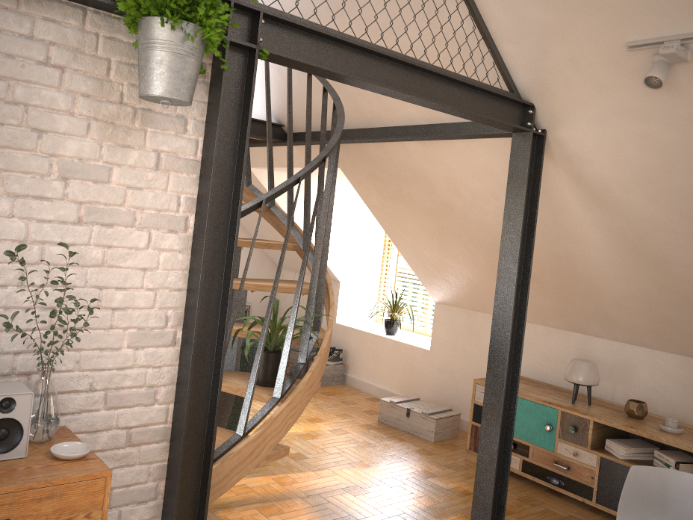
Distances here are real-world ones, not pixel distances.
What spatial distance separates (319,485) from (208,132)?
283 centimetres

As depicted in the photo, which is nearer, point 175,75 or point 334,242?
point 175,75

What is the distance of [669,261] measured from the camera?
3926mm

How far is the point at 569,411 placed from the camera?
460 cm

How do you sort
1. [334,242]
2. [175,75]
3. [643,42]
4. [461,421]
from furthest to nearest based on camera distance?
[334,242] > [461,421] > [643,42] > [175,75]

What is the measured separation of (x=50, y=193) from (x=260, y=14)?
100 cm

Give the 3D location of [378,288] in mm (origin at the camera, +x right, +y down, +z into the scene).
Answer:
(378, 339, 7882)

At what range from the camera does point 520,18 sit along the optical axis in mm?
3192

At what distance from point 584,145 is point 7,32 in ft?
9.31

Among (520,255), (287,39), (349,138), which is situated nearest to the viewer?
(287,39)

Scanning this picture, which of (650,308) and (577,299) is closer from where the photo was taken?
(650,308)

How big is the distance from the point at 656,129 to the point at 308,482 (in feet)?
10.0

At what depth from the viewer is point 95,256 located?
2.27 metres

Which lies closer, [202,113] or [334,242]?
[202,113]

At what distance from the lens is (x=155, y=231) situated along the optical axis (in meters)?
2.40

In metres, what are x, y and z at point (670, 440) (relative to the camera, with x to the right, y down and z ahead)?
(1.99, 1.10, 4.08)

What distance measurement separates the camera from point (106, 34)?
7.24 feet

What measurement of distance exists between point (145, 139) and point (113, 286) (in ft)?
1.73

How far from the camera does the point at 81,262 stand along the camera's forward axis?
225 cm

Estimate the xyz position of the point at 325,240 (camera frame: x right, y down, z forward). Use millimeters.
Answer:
(-115, -104, 3589)

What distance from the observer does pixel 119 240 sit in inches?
91.3

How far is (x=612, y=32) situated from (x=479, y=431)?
3259mm

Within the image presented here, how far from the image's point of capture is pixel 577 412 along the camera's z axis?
4.55 meters
